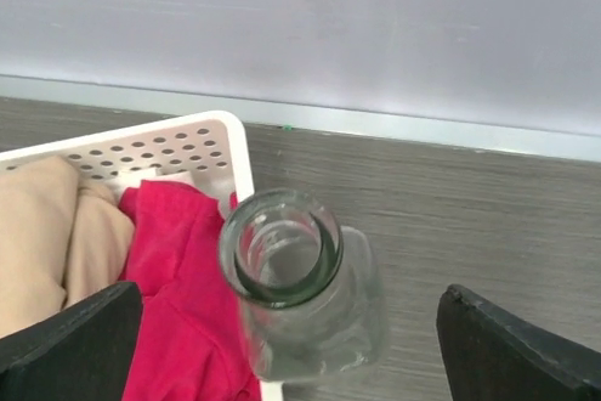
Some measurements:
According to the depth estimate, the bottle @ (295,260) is 5 in from the camera.
